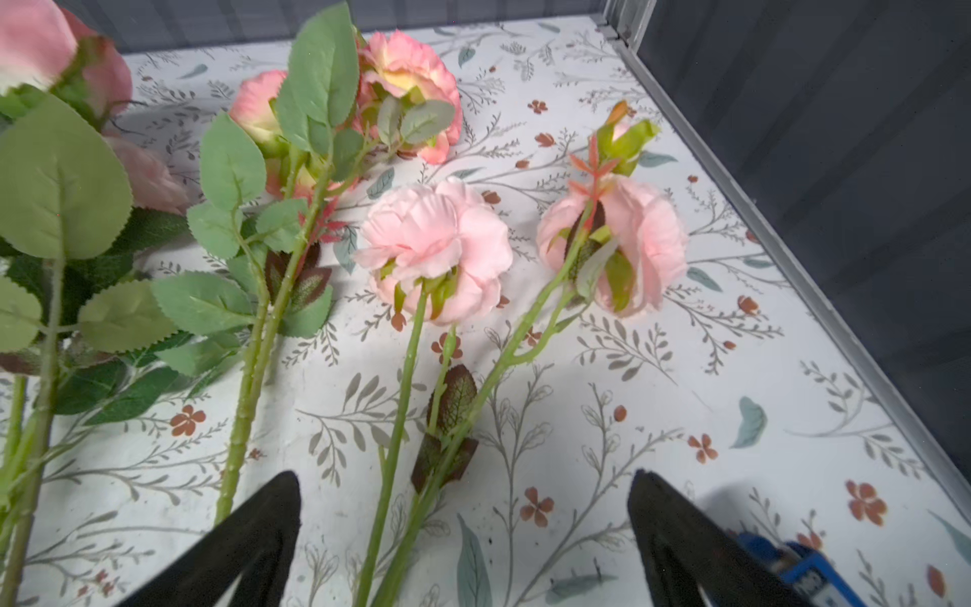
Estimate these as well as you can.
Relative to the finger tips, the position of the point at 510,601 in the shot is lower.
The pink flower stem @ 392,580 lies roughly 73 millimeters from the fingertips.
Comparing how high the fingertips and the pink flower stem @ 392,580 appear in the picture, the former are higher.
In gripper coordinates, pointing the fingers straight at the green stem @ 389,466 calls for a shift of 38 millimeters left and 45 millimeters down.
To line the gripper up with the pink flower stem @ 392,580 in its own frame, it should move 31 millimeters left and 65 millimeters down.
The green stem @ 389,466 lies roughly 72 millimeters from the fingertips.
